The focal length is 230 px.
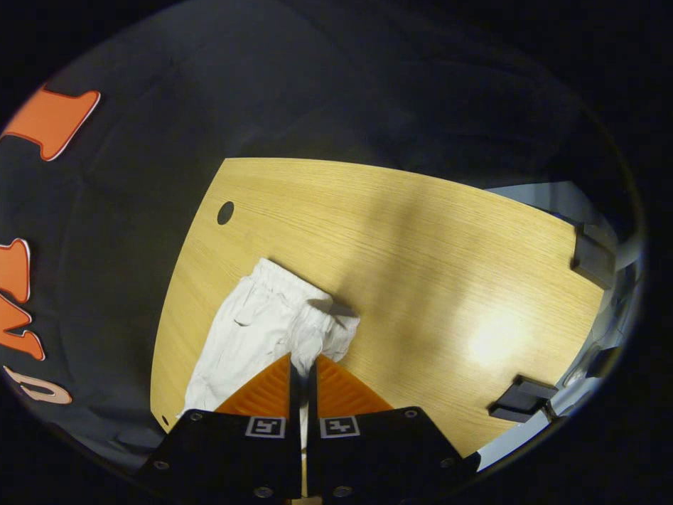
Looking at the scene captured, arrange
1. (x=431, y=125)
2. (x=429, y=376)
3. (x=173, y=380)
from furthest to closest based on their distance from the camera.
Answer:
(x=431, y=125)
(x=173, y=380)
(x=429, y=376)

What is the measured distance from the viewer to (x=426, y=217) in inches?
9.15

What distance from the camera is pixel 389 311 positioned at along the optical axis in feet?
0.735

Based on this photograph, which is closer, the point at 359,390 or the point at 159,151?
the point at 359,390

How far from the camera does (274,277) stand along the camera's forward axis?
0.936 ft

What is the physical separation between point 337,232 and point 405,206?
0.088 meters

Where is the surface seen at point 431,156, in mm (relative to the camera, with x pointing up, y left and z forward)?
(382, -351, 694)

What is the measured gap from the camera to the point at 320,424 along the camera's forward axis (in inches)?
2.39

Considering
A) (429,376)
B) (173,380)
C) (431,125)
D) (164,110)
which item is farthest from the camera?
(431,125)

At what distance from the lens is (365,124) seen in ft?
1.766

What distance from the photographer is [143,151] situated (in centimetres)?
27.5

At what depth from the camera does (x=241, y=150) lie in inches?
18.45

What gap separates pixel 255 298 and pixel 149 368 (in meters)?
0.548

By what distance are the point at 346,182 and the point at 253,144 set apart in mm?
336

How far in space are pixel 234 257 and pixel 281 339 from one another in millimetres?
177

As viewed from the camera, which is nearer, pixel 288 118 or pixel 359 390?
pixel 359 390

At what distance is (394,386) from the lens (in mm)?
195

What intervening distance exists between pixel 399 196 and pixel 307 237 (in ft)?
0.427

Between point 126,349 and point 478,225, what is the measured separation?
0.781m

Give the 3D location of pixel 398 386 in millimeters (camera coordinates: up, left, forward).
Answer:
(-155, -71, 194)

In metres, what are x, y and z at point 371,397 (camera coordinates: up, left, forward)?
(-0.076, -0.020, 0.085)

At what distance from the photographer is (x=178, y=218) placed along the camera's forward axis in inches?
16.27

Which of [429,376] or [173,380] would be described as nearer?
[429,376]
